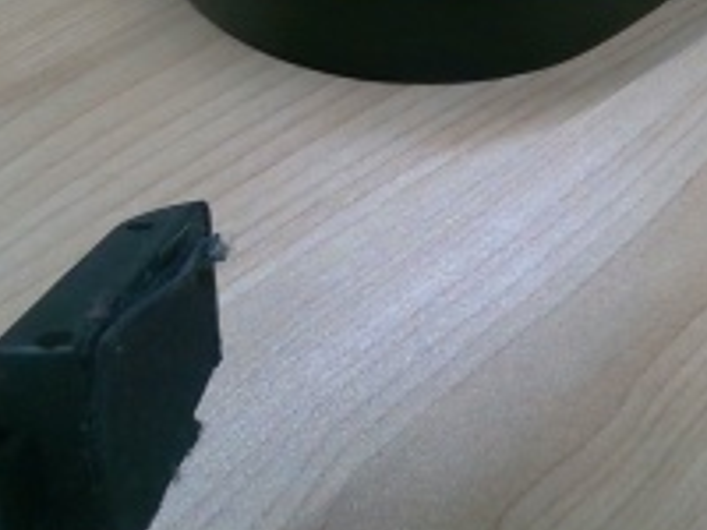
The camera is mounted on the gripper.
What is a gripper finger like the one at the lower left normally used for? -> It is used to grasp and hold objects.
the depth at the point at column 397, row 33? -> Somewhere near 17.3 centimeters.
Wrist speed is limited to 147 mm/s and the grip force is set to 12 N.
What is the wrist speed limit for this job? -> 147 mm/s
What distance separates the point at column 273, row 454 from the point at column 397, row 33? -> 9.7 centimeters
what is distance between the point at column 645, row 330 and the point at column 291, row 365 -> Close to 6.7 centimeters.
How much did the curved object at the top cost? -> I can't tell its price from the photo.
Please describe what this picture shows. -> A dark gripper finger with a rough edge reaches in from the lower left over a pale wood-grain surface, with the curved edge of a dark object at the top.
